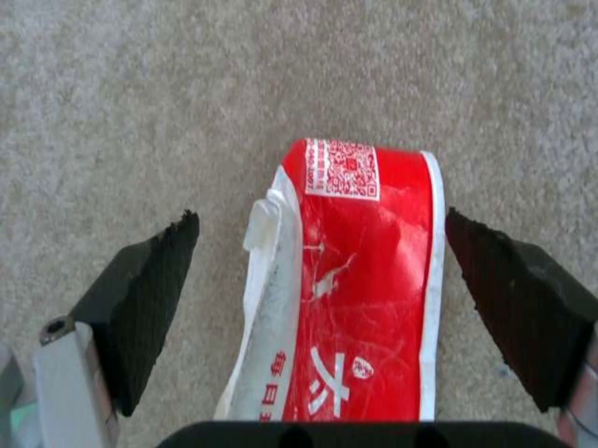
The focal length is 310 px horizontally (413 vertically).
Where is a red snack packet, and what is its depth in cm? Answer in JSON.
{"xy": [346, 235], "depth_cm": 14.6}
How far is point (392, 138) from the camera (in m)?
0.175
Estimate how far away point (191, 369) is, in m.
0.175
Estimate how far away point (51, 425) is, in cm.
5.7
